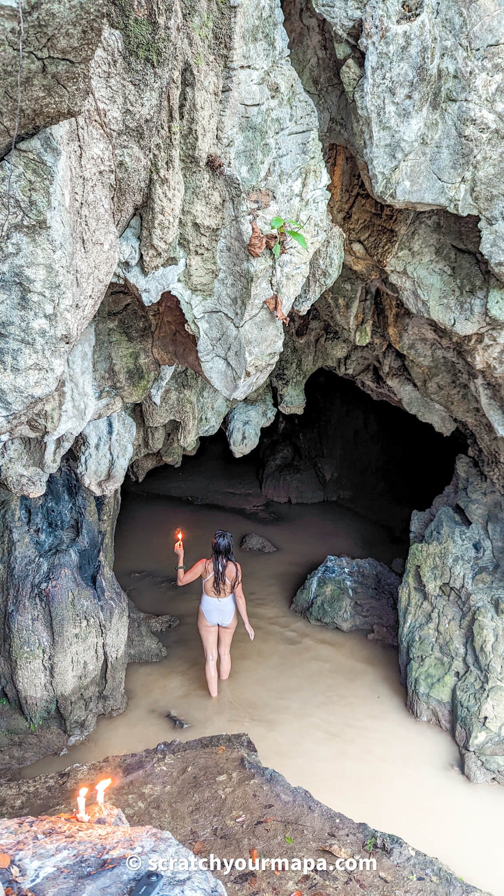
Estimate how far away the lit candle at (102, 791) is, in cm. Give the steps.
Opposite edges: (109, 777), (98, 805)
Real span ≈ 12.6 cm
Apparent span = √((109 - 98)² + (805 - 777)²) = 30 px
Focal length ≈ 550 px
Depth = focal length × real span / apparent span = 550 × 12.6 / 30 = 231.0 cm
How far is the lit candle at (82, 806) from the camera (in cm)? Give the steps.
Opposite edges: (82, 787), (82, 821)
Real span ≈ 13.1 cm
Apparent span = 821 - 787 = 34 px
Depth = focal length × real span / apparent span = 550 × 13.1 / 34 = 211.9 cm
